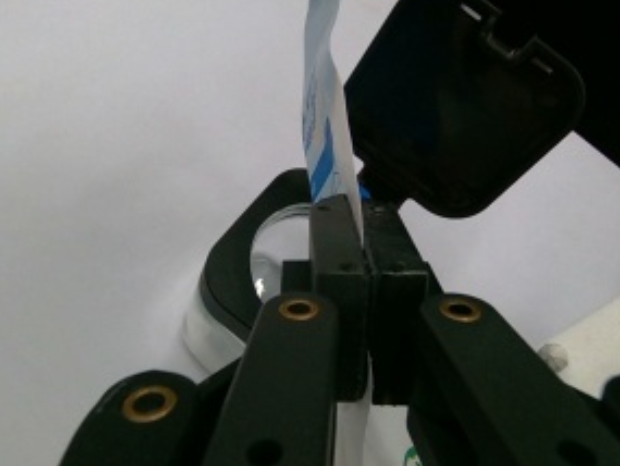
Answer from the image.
the spot at pixel [3, 264] depth (from camera) ... 21cm
depth reading for the spot at pixel [571, 262] ... 35cm
farther item, the spot at pixel [218, 64] vs the spot at pixel [399, 99] ... The spot at pixel [218, 64]
more remote of the spot at pixel [516, 310] and the spot at pixel [327, 366] ... The spot at pixel [516, 310]
the spot at pixel [516, 310]–the spot at pixel [116, 25] distance ... 32cm
